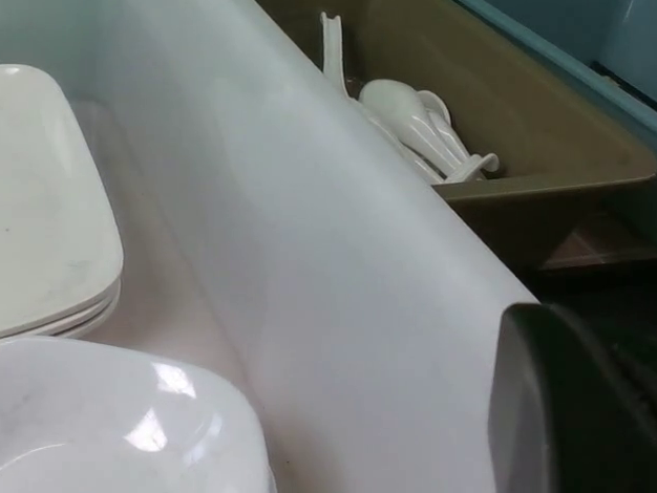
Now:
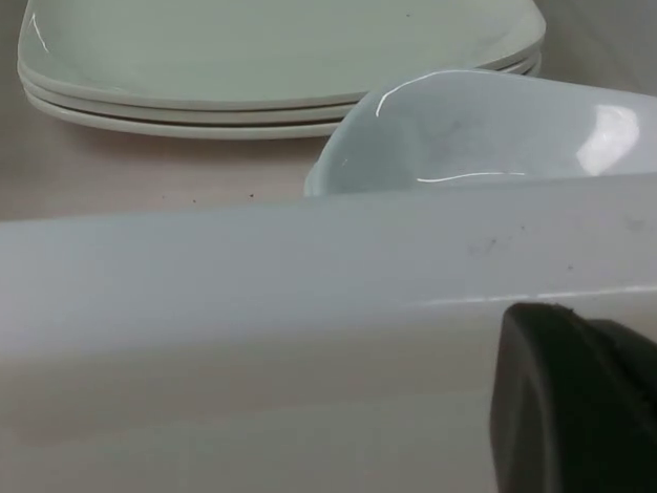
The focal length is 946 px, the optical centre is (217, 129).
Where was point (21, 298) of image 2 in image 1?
out of view
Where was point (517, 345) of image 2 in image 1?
on the gripper
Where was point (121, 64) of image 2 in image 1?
out of view
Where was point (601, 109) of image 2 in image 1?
[152, 378]
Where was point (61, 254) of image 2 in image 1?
out of view
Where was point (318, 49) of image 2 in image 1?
out of view
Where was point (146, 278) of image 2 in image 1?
out of view
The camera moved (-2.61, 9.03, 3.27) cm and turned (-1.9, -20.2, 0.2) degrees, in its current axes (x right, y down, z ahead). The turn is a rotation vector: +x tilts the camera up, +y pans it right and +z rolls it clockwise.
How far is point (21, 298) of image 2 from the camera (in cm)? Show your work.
Match in image 1: out of view, so can't triangulate
Depth by eye ≈ 14.6 cm
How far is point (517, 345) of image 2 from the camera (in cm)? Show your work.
Match in image 1: it moves with the camera, so can't triangulate
Depth by eye ≈ 10.5 cm
